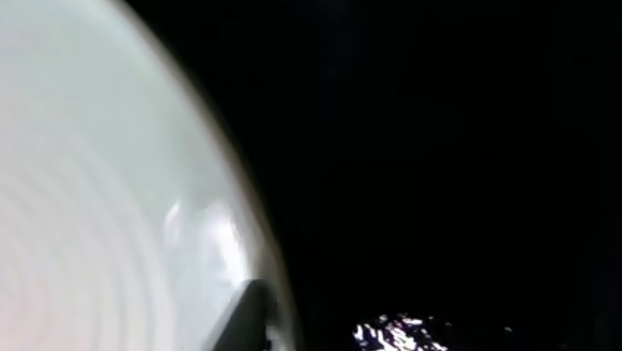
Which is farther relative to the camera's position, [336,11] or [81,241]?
[81,241]

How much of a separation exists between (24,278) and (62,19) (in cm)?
7.0

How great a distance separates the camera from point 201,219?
10.4 centimetres

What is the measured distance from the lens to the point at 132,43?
94 millimetres

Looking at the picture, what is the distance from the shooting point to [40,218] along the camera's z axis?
115 mm

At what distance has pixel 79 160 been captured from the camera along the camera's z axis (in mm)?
106

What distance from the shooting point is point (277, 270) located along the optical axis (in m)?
0.103

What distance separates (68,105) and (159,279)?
0.149 ft

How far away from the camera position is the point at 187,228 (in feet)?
0.347

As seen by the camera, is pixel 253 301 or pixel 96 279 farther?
pixel 96 279

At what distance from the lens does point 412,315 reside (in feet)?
0.325

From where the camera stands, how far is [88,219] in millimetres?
111

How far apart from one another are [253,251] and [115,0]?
0.196 ft

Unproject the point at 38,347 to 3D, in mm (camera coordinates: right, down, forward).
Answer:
(-75, 47, 128)

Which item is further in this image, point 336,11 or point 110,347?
point 110,347

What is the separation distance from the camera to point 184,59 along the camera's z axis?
92 millimetres

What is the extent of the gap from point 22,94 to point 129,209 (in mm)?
37

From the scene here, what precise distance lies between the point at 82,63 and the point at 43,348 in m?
0.081

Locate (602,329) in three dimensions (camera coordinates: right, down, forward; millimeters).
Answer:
(53, 28, 93)

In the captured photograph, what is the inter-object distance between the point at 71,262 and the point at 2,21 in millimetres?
60

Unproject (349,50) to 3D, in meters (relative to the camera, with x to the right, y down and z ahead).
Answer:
(0.007, -0.022, 0.084)
